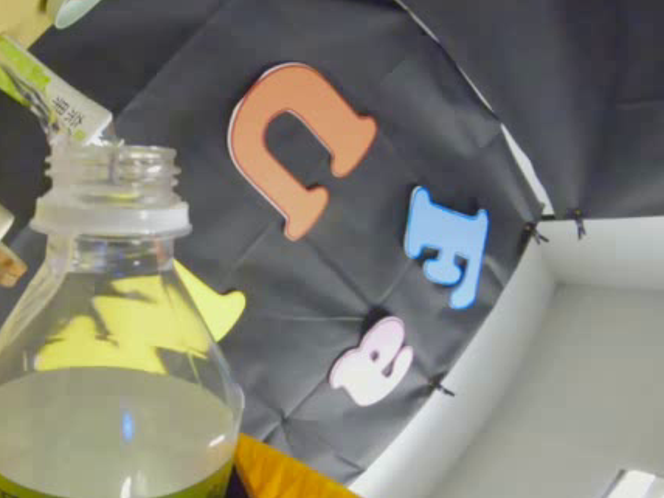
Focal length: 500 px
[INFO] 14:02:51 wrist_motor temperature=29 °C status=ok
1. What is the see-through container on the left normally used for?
Holding drinks
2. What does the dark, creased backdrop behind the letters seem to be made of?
Black fabric or thin sheeting
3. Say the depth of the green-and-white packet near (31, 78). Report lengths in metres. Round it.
0.4 meters
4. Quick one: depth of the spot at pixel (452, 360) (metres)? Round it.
1.4 meters
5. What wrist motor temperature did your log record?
The log recorded a wrist motor temperature of 29 °C.
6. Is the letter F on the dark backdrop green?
No, the letter F is blue.
